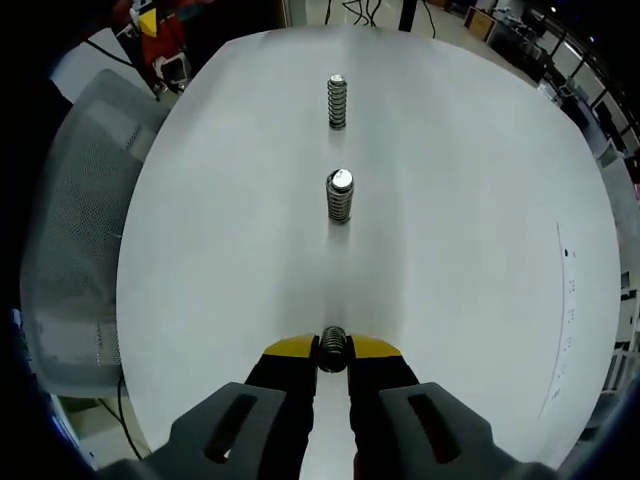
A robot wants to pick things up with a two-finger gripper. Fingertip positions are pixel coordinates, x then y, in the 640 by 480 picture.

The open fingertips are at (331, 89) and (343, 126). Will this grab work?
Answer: Yes

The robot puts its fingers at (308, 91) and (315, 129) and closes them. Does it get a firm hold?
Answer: No

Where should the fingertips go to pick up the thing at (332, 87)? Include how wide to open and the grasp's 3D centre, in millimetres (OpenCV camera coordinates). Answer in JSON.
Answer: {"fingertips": [[316, 105], [357, 106]], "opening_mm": 36, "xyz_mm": [8, -120, 155]}

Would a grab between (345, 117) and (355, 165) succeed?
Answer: No

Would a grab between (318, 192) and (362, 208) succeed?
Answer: Yes

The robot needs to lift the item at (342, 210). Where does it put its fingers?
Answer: [[317, 237], [356, 171]]

